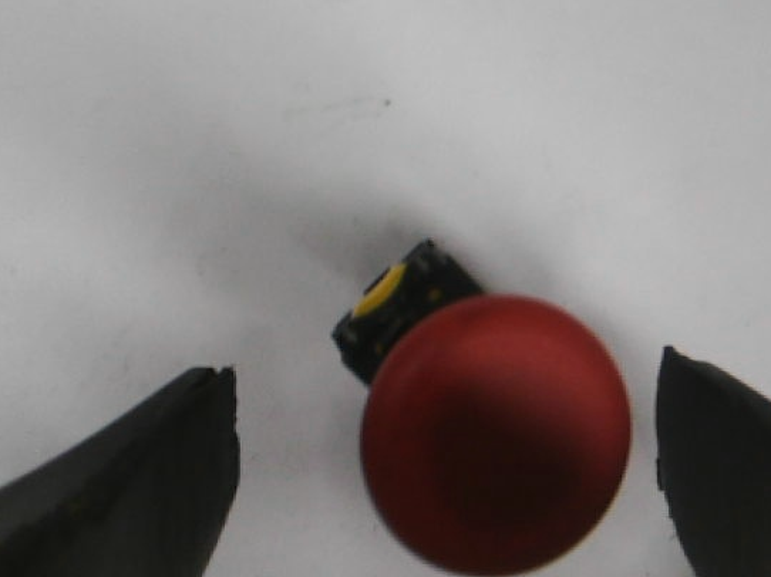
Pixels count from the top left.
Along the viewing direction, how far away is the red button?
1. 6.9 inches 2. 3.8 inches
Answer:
2. 3.8 inches
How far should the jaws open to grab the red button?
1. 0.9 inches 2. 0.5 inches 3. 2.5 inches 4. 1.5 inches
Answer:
4. 1.5 inches
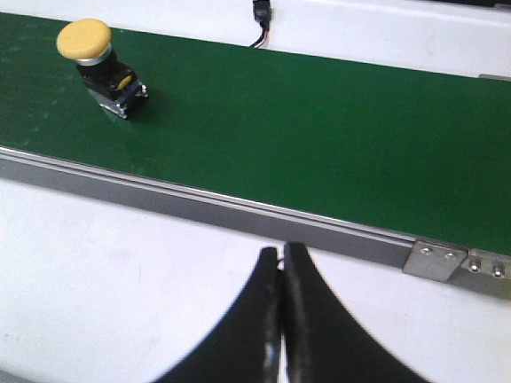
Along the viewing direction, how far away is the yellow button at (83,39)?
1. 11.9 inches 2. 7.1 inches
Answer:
1. 11.9 inches
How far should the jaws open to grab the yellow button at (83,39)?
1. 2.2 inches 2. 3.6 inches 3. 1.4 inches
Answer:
3. 1.4 inches
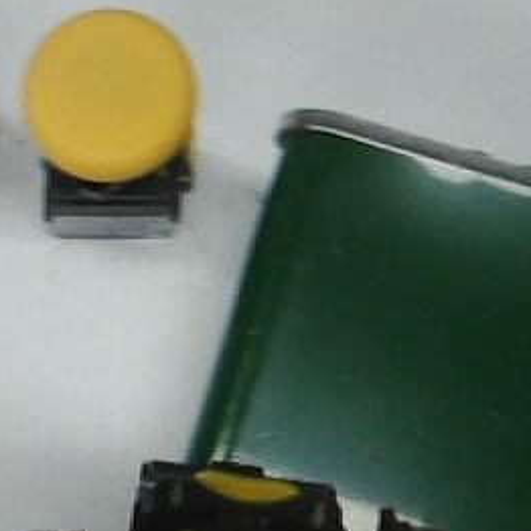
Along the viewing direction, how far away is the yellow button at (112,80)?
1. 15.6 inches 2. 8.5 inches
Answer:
2. 8.5 inches
